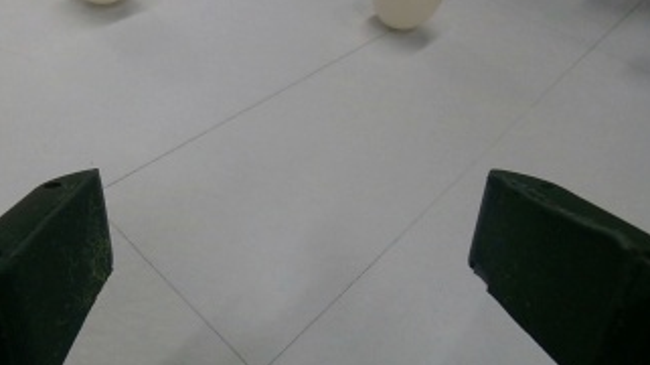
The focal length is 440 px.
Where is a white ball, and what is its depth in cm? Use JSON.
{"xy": [401, 13], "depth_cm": 24.8}
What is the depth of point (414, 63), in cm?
24.8
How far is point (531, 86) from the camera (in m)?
0.248
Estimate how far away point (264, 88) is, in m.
0.218
